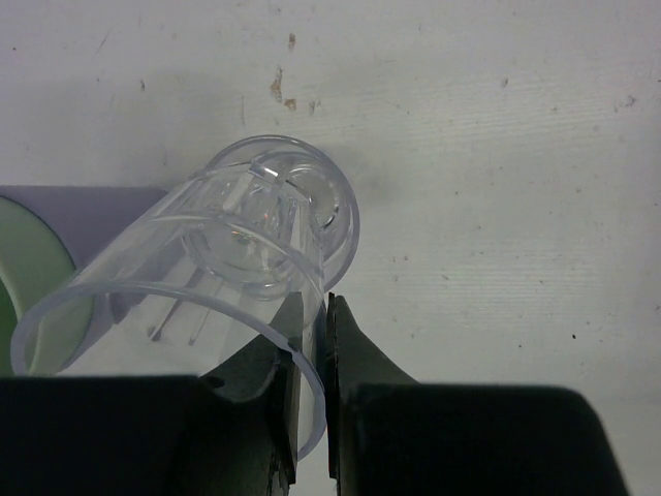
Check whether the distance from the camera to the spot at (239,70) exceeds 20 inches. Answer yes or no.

No.

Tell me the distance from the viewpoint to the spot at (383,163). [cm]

About 26.5 centimetres.

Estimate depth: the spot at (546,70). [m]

About 0.239 metres.

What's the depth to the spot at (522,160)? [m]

About 0.254 metres.

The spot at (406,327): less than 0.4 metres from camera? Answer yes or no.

Yes.

